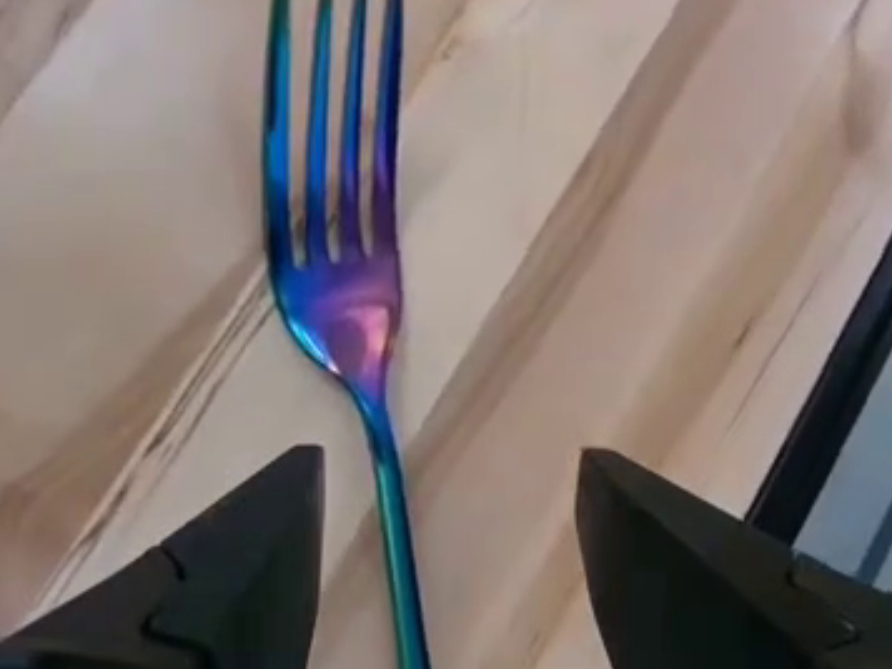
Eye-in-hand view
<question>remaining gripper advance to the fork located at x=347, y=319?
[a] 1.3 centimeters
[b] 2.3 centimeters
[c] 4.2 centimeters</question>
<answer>c</answer>
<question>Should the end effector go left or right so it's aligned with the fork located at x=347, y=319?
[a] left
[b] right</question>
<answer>a</answer>
